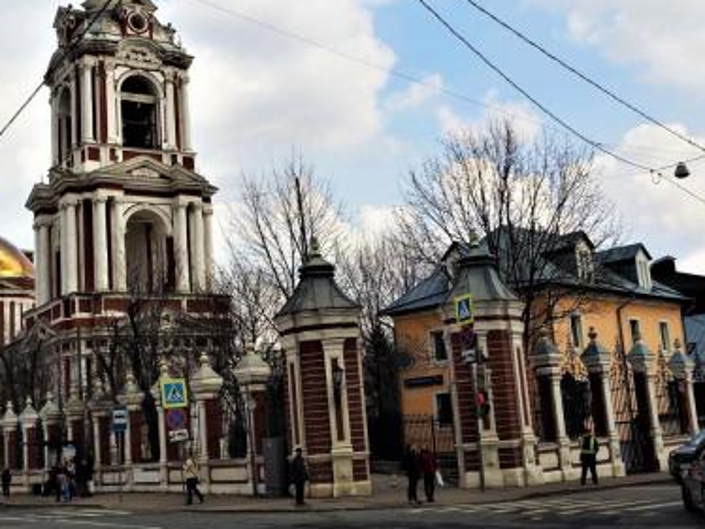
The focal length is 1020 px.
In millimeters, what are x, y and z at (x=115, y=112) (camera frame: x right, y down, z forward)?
(-14202, -9163, 60506)

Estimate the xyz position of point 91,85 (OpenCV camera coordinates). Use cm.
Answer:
(-1555, -1067, 5992)

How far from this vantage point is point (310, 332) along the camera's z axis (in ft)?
91.7

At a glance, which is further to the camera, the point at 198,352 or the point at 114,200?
the point at 114,200

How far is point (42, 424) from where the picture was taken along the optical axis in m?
42.2

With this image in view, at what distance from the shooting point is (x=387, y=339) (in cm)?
5397

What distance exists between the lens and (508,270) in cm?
3701

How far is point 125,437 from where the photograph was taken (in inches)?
1450

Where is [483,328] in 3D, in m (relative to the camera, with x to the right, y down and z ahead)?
(3.64, 1.78, 28.87)

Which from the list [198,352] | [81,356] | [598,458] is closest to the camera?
[598,458]

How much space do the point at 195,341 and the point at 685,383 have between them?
20976 mm

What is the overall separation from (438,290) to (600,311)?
7.87m

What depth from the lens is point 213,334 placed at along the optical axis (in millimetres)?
45023

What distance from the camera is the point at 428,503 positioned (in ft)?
79.6

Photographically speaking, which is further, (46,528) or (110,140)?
(110,140)

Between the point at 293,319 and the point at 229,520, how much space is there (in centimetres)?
764

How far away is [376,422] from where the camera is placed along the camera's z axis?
49.1 m

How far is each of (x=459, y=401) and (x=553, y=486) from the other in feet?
11.3

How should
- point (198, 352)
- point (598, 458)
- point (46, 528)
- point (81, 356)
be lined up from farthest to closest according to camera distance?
point (81, 356) → point (198, 352) → point (598, 458) → point (46, 528)

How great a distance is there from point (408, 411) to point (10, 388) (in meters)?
22.2

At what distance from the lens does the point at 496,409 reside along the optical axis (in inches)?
1127

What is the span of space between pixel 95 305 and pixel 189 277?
555 cm
